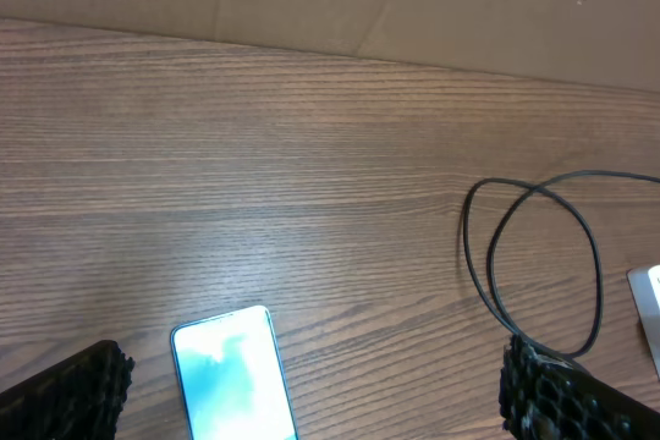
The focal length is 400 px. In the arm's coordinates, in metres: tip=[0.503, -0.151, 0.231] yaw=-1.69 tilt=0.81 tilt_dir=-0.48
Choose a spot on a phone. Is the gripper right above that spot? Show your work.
Phone: pixel (226, 356)
Going straight down, the gripper lands at: (212, 343)
Gap right in the picture ≈ 0.011 m
Gap up in the picture ≈ -0.009 m
Picture right, in the arm's axes = (cos(yaw), sin(yaw)) = (cos(-1.69), sin(-1.69)) = (-0.119, -0.993)
Picture up, in the arm's axes = (-sin(yaw), cos(yaw)) = (0.993, -0.119)
Move = gap right * picture right + gap up * picture up = 0.011 * (-0.119, -0.993) + (-0.009) * (0.993, -0.119) = (-0.010, -0.010) m
Target = tip + move = (0.503, -0.151) + (-0.010, -0.010) = (0.493, -0.161) m
Distance to move = sqrt((-0.010)^2 + (-0.010)^2) = 0.014 m
Lined up (within 0.02 m)? 0.014 < 0.02, so yes
